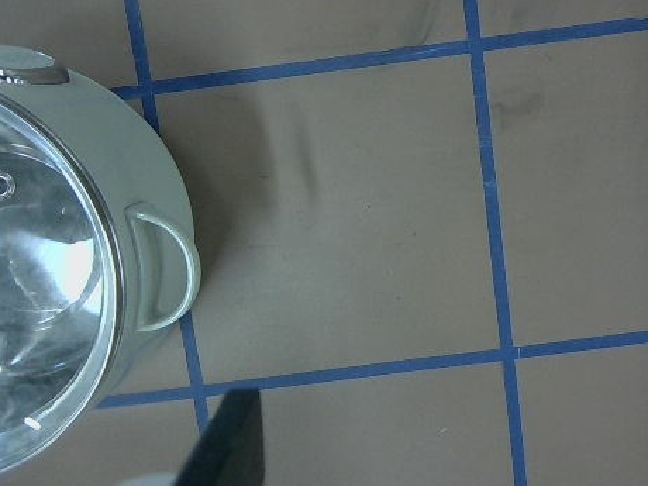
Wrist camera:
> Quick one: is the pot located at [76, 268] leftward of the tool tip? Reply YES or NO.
YES
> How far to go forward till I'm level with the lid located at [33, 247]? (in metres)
Around 0.275 metres
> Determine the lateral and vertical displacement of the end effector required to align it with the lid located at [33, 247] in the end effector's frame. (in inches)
10.4 inches to the left / 1.1 inches down
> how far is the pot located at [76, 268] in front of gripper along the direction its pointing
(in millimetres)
Around 277 millimetres
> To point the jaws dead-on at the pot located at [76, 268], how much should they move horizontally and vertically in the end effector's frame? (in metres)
0.236 metres to the left / 0.043 metres down
